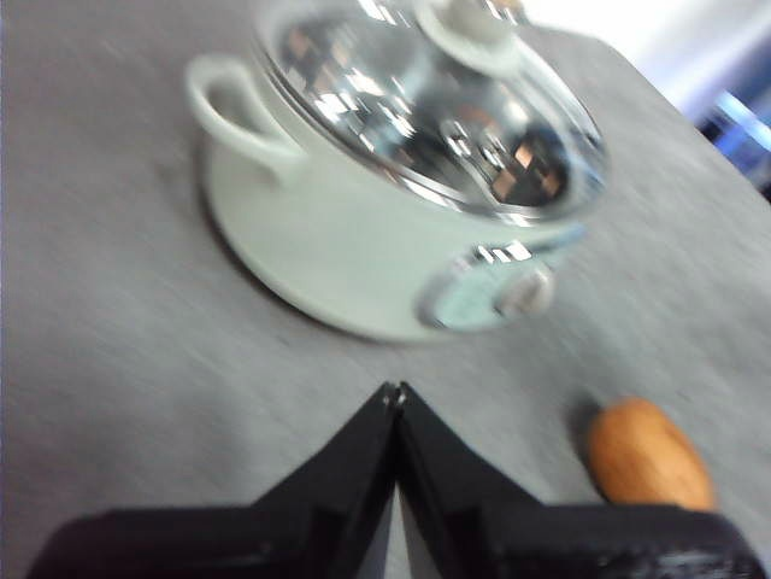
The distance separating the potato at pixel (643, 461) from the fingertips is 0.271 m.
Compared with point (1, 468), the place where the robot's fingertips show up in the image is higher.
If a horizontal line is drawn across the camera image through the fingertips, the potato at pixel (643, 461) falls below it.
